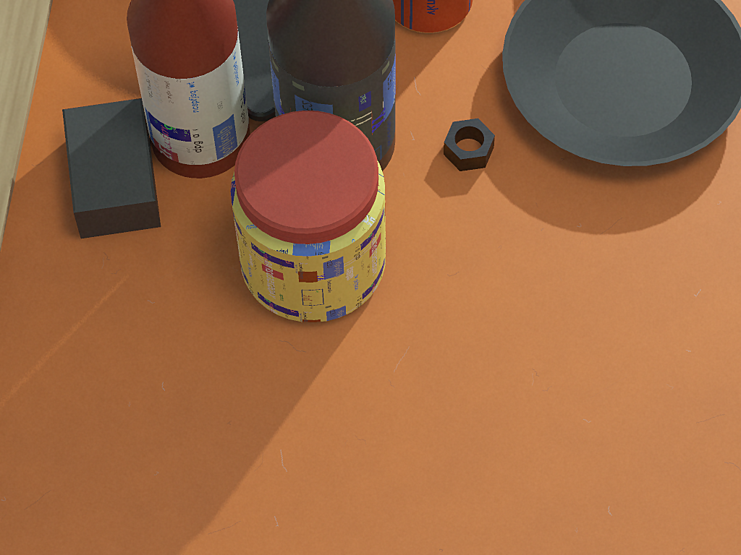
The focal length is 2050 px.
[request] Is the nut at pixel [469, 132] less than 800 millimeters away from where the picture was taken?
[reply] No
[request] Is the block at pixel [111, 168] in excess of 1800 millimeters from the lens?
[reply] No
[request] Along the viewing direction, how far away is pixel [459, 436]? I need it in mm.
[reply] 1101 millimeters
[request] the depth at the plate at pixel [625, 75]? I need it in mm.
[reply] 1205 millimeters
